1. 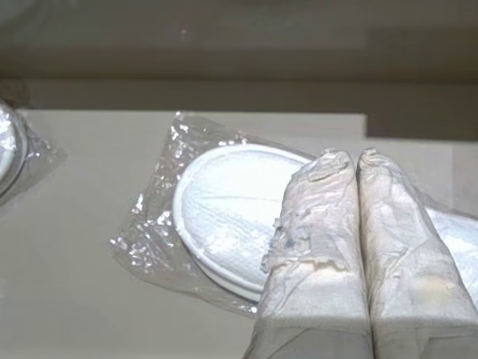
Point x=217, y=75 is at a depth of 53.1 cm.
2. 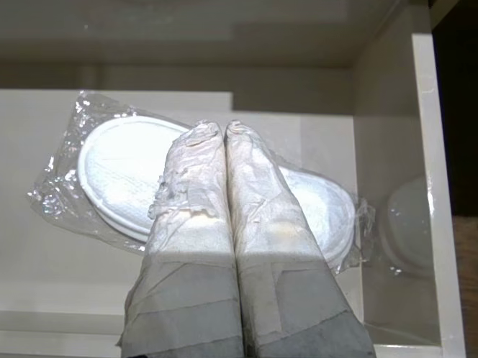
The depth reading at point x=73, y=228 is 46.3 cm.
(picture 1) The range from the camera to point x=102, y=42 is 47.7 cm.
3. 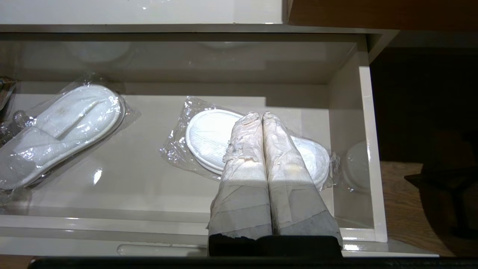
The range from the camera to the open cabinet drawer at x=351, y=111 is 39.3 cm.
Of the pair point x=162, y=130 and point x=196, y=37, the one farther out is point x=162, y=130.
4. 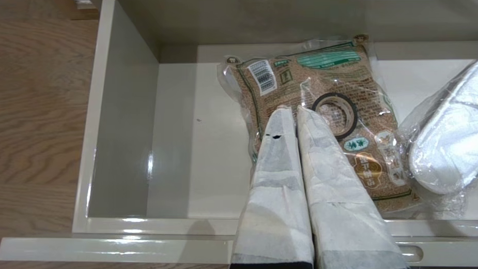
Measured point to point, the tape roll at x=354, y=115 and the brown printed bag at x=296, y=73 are 10.1 cm apart.
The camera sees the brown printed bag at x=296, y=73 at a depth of 47.1 cm.
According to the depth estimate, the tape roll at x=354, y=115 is 44.3 cm from the camera.
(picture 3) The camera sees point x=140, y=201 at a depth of 46.6 cm.
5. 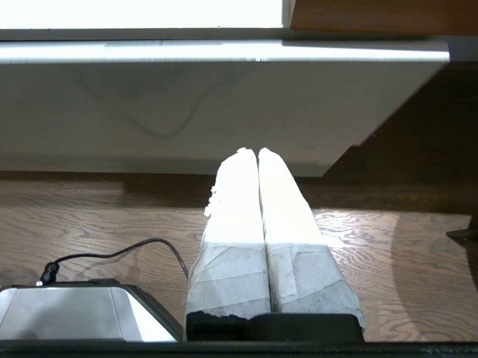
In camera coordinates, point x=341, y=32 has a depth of 32.6 cm.
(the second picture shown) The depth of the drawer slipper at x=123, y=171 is 44.9 cm.
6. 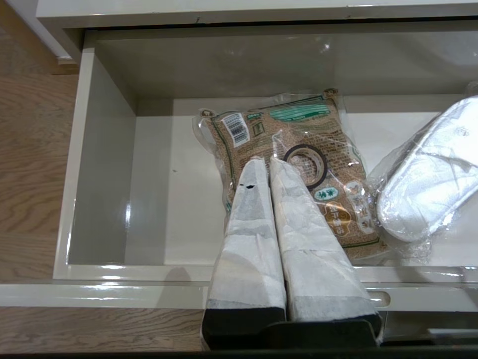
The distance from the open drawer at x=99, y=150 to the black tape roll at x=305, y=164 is 27.3 cm.
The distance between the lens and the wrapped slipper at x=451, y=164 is 45.0 cm.
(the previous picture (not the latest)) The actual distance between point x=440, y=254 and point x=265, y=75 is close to 76.2 cm.
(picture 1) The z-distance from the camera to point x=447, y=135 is 49.4 cm.
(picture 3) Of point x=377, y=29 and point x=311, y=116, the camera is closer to point x=377, y=29.
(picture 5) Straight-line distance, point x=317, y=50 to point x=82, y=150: 53.6 cm.
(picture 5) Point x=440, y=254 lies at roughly 85.1 cm from the camera.
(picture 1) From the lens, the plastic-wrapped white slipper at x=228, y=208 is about 46.4 cm away.
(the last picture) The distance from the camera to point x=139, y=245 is 48.5 cm.
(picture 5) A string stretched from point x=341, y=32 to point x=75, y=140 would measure 51.7 cm.
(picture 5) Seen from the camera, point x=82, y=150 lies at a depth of 67.0 cm.
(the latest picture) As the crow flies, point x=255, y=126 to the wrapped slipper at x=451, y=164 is 27.8 cm.
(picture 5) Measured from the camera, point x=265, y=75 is 37.4 cm away.
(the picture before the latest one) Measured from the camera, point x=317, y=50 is 33.9 cm away.
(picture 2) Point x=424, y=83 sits 37.4 cm from the camera.
